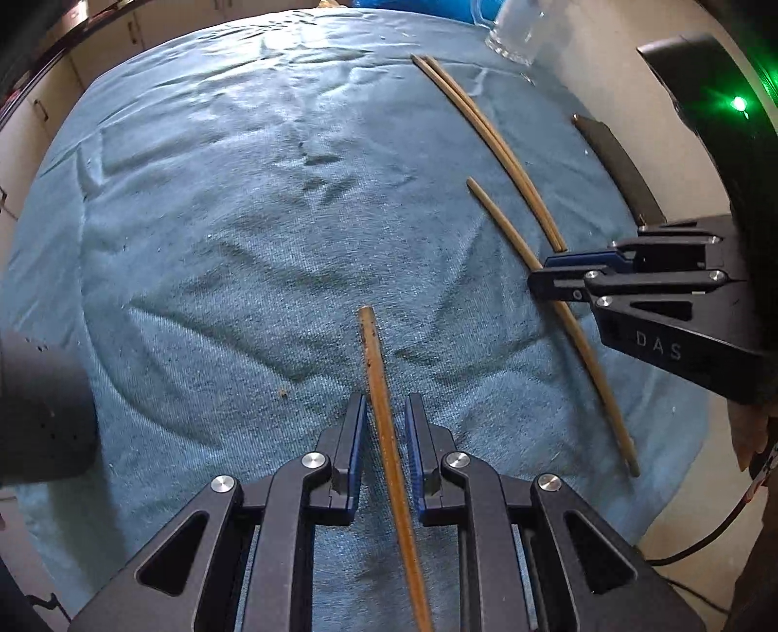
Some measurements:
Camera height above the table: 13 cm
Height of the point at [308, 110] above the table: 0 cm
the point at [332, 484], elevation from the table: 5 cm
